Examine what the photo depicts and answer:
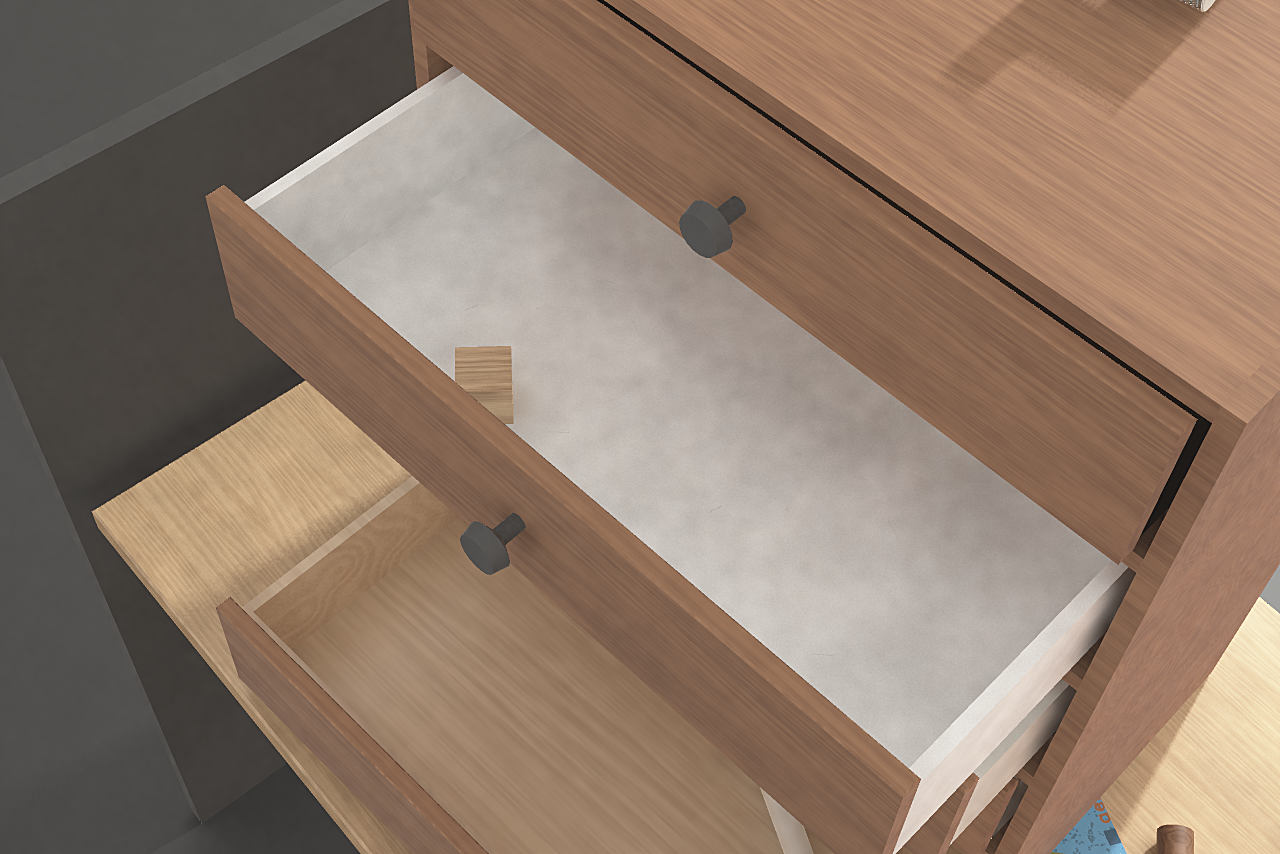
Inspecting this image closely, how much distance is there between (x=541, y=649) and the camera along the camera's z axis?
50.46 inches

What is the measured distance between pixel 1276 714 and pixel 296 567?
2.324 feet

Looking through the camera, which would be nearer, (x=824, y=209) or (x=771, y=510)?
(x=824, y=209)

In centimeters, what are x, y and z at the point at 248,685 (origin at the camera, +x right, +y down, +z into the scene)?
(-27.6, 18.2, 125.5)

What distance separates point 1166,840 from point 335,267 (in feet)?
2.211

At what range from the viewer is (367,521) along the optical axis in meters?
1.245

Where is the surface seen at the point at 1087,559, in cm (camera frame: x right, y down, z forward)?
(23.3, 6.9, 92.8)

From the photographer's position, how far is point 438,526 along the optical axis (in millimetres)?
1329

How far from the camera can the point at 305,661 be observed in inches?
50.01

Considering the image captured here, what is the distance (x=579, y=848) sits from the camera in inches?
47.08

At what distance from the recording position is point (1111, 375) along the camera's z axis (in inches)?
28.54

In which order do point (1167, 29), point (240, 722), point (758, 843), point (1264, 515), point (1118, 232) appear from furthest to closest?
point (240, 722) > point (758, 843) > point (1264, 515) > point (1167, 29) > point (1118, 232)

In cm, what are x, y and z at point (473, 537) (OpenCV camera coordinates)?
(-8.0, 5.3, 85.3)

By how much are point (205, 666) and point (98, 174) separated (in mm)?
643

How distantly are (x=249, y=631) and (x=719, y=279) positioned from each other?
400 mm

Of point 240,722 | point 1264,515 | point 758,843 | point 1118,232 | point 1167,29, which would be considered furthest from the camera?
point 240,722

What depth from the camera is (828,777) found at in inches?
30.91

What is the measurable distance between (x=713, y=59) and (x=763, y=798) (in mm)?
592

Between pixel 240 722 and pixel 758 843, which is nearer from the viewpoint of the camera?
pixel 758 843

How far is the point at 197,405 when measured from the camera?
1.412m

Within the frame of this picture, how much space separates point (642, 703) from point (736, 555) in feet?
1.193

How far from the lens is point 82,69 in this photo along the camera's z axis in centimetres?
253.6

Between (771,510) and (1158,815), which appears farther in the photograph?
(1158,815)
